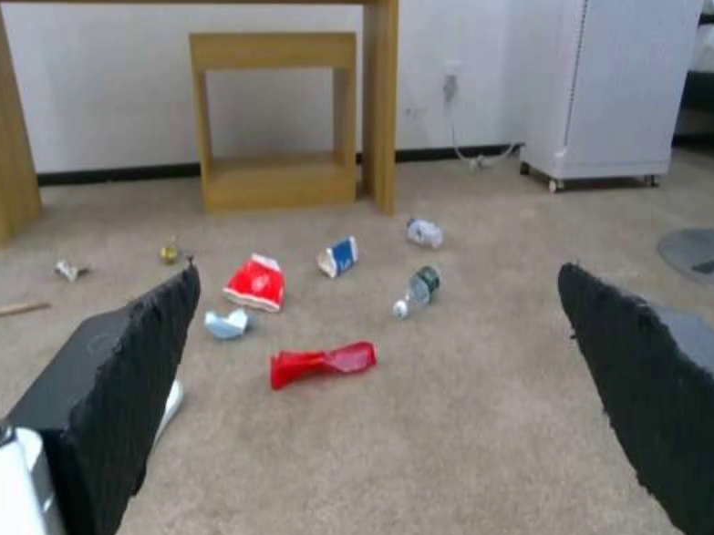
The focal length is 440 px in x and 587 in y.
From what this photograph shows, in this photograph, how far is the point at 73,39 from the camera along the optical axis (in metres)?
1.774

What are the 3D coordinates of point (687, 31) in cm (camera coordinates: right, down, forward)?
(128.9, -69.1, 173.5)

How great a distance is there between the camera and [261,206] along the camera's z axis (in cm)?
165.8

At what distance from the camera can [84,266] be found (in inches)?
49.85

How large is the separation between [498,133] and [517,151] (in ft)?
0.498

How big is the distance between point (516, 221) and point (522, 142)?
89.8 cm

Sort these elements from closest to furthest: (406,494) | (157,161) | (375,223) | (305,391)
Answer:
(406,494)
(305,391)
(375,223)
(157,161)

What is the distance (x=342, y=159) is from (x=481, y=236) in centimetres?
62.5

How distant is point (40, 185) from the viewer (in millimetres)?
1876

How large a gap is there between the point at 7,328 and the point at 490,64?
6.942 ft

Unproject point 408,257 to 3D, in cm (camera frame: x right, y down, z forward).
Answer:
(15.5, -2.2, 134.2)

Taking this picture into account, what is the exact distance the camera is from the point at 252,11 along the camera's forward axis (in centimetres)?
191.1

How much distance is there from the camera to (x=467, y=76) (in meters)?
2.208

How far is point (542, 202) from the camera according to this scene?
5.785 ft

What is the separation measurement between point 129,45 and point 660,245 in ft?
6.850

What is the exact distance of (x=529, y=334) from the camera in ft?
3.325

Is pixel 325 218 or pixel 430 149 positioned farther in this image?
pixel 430 149

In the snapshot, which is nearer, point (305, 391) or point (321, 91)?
point (305, 391)

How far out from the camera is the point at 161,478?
67.4 cm

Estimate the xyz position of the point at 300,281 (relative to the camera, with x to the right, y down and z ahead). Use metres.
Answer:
(-0.158, 0.029, 1.211)

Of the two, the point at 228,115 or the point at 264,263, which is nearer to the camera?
the point at 264,263

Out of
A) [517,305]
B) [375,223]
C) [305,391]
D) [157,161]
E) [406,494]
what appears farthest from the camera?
[157,161]

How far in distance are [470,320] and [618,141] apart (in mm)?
1213
